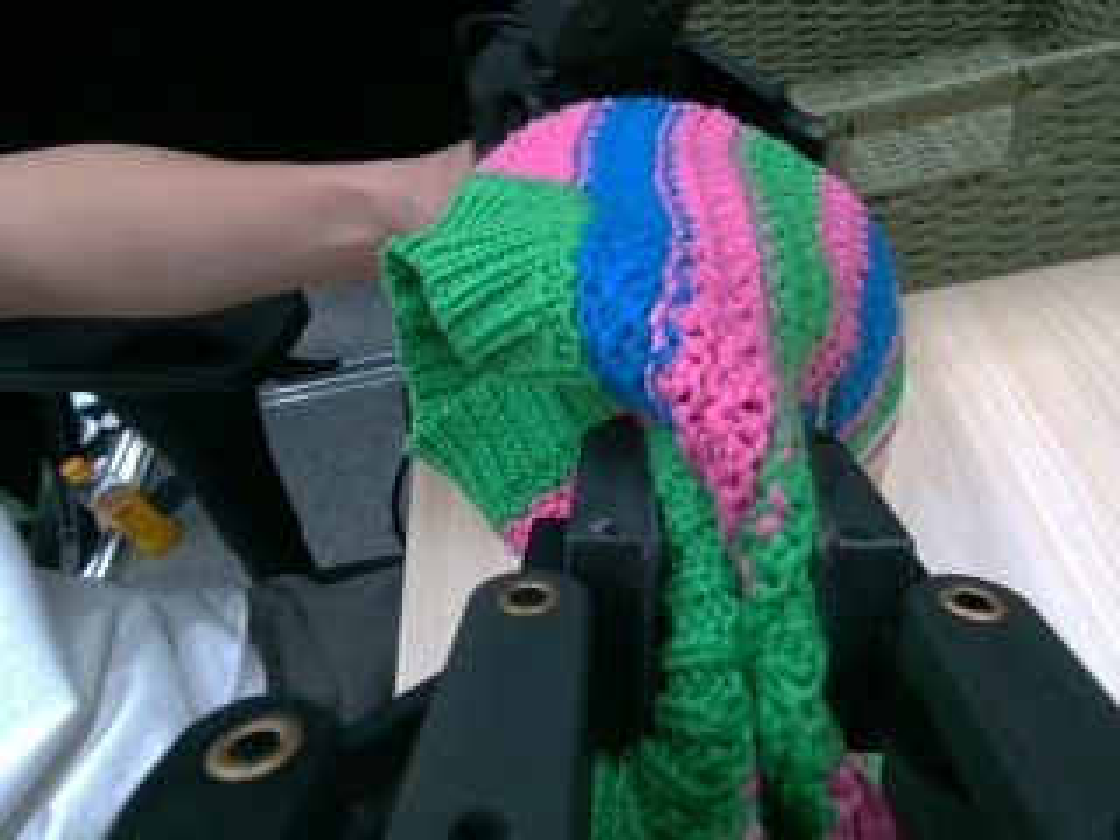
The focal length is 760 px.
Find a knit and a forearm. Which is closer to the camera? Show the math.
Knit: at (649, 271), depth: about 9.2 cm
Forearm: at (127, 232), depth: about 37.2 cm
Comparison: 9.2 < 37.2
Answer: knit
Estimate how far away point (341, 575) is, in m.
0.567
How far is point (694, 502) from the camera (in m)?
0.088
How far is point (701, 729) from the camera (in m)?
0.079
